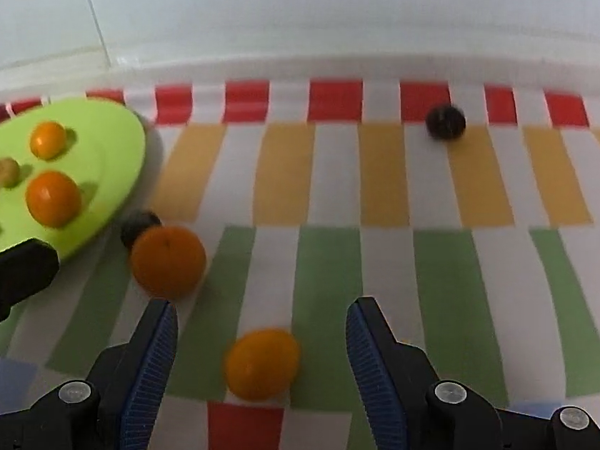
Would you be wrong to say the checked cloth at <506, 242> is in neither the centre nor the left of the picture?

no

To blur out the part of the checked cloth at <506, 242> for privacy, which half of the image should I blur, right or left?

right

